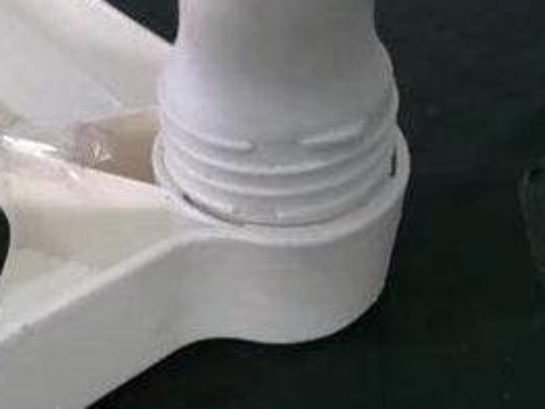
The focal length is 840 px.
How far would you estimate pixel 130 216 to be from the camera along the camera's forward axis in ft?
0.56

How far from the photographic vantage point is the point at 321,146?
0.15 m

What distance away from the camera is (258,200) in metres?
0.16

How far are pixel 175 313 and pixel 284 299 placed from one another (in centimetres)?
2.2

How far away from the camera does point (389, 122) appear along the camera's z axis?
166mm

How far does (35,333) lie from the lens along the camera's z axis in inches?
5.48

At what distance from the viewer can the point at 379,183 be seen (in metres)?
0.17

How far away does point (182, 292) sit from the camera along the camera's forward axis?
0.539 ft

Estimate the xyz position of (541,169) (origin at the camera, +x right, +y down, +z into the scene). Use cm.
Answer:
(3.1, -0.4, 10.0)

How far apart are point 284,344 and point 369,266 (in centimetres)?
2.6

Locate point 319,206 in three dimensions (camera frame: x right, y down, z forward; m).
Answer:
(0.009, 0.000, 0.160)

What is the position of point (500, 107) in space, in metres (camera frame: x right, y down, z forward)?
(0.067, -0.029, 0.252)

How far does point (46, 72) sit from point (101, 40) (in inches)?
1.09

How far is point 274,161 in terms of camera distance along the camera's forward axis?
15.3 cm

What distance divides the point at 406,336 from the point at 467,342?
0.01 meters

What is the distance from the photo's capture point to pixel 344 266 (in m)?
0.17
